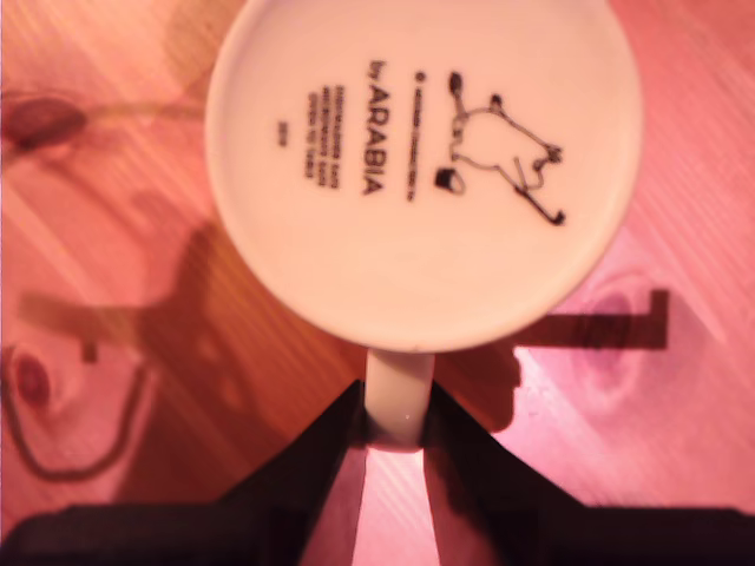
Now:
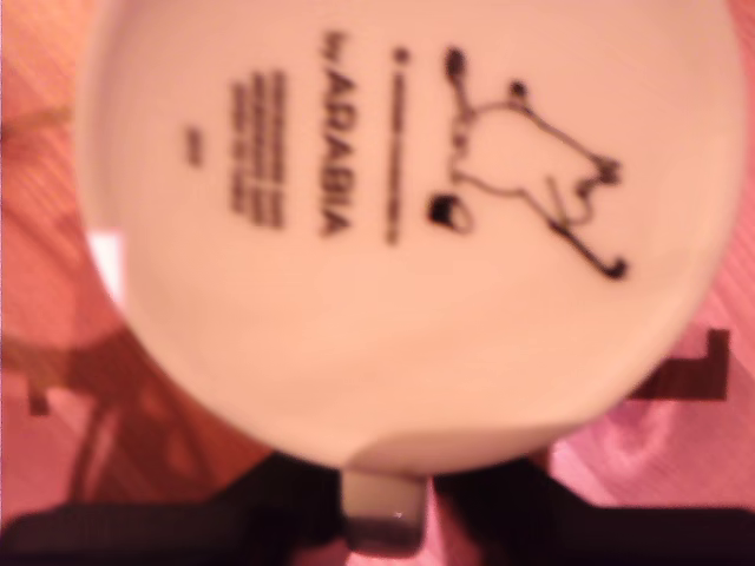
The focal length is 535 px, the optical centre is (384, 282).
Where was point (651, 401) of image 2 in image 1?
[623, 349]
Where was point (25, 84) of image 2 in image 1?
[109, 86]
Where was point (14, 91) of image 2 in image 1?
[100, 92]
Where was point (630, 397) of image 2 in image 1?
[606, 345]
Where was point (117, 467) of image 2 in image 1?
[179, 404]
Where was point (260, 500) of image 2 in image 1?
on the gripper
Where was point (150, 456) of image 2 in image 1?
[207, 395]
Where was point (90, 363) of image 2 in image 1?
[159, 317]
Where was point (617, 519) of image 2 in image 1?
on the gripper
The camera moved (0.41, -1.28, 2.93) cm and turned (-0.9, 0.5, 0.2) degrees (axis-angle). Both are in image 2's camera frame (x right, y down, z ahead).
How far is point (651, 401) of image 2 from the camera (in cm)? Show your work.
In image 1: (623, 349)
Lens distortion: small
With the camera's turn undone = (623, 349) rotated by (0.9, -0.5, -0.2) degrees = (617, 339)
Disparity in y = 339 - 401 = -62 px
Pixels from centre = 339 - 282 = 57 px
Depth = (focal length × move down - pixels from centre × move ahead) / disparity = (535 × (-1.28) - 57 × 2.93) / (-62) = (-684.8 - 167.01) / (-62) = -851.81 / (-62) = 13.7 cm
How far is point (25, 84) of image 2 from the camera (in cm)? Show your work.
In image 1: (109, 86)
Lens distortion: small
With the camera's turn undone = (109, 86) rotated by (0.9, -0.5, -0.2) degrees = (101, 76)
Disparity in x = 101 - 25 = 76 px
Pixels from centre = 101 - 384 = -283 px
Depth = (focal length × move right - pixels from centre × move ahead) / disparity = (535 × 0.41 - (-283) × 2.93) / 76 = (219.35 - (-829.19)) / 76 = 1048.54 / 76 = 13.8 cm
